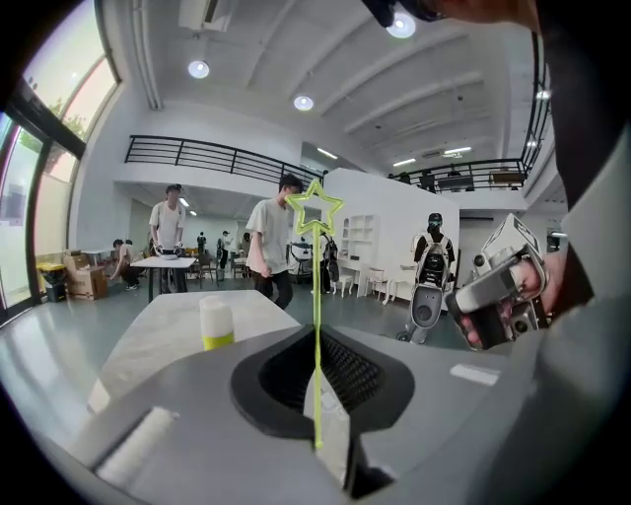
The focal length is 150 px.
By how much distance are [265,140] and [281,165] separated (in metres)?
0.932

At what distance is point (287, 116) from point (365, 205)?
4.133m

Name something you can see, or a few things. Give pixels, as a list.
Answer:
- stick (317, 316)

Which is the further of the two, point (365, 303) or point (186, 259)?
point (365, 303)

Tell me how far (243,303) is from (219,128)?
4.927m

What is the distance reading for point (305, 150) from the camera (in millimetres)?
5736

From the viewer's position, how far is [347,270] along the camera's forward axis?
3.693 metres

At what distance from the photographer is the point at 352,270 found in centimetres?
364.7

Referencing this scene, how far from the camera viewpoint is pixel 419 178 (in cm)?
394.9

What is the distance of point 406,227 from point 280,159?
13.559 feet

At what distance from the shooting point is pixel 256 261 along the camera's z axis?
1.176 meters

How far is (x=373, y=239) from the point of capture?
3.284m

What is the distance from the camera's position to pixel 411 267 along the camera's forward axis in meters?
2.404

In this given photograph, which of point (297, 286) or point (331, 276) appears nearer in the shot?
point (331, 276)

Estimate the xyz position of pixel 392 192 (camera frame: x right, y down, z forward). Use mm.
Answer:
(1712, -1337, 2963)

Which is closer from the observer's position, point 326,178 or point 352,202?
point 352,202

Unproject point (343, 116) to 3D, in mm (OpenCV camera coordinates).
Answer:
(1090, -5328, 4575)

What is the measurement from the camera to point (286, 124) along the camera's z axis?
4.053 metres
